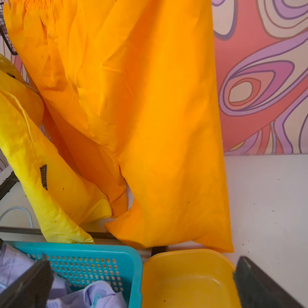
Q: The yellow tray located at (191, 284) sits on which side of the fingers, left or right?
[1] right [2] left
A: 1
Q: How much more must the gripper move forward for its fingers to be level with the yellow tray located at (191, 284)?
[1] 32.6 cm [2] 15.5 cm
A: 2
